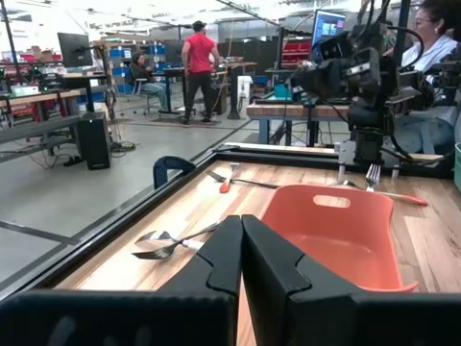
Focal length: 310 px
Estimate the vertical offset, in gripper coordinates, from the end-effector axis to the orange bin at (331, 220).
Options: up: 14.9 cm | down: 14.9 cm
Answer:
down: 14.9 cm
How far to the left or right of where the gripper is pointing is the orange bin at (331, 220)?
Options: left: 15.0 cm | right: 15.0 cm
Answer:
right: 15.0 cm
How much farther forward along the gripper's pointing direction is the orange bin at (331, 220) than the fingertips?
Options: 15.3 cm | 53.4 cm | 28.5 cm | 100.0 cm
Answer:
28.5 cm
